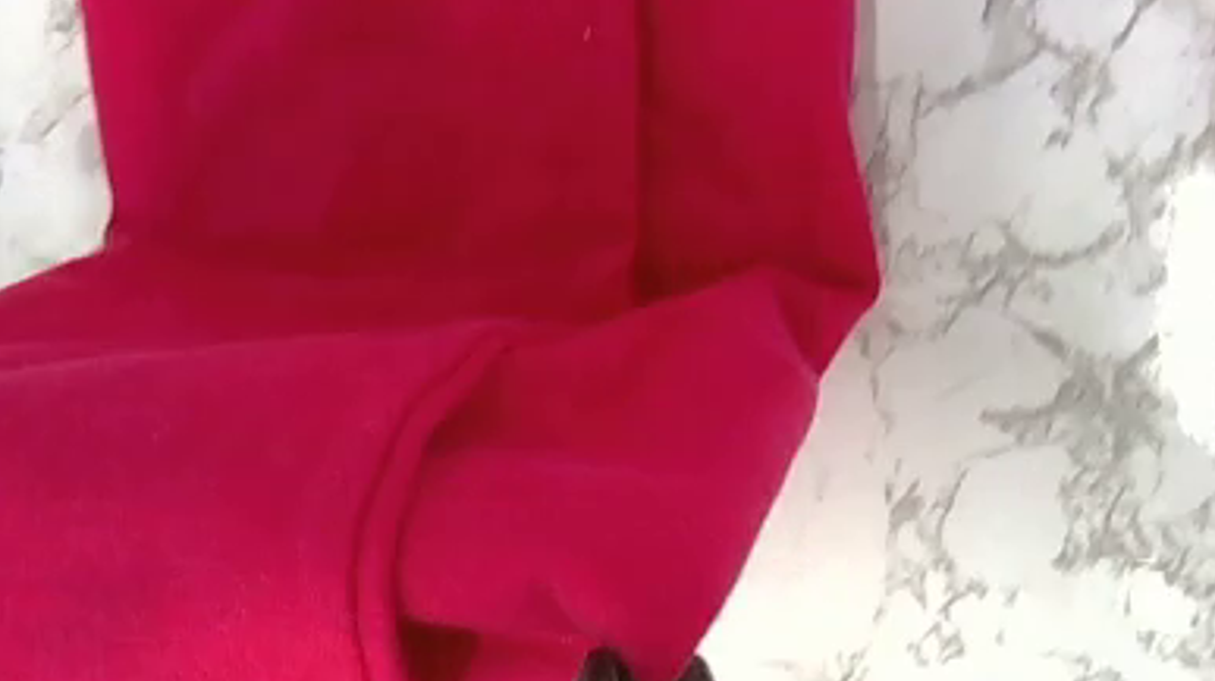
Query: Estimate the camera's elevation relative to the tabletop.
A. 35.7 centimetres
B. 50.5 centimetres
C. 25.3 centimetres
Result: C. 25.3 centimetres
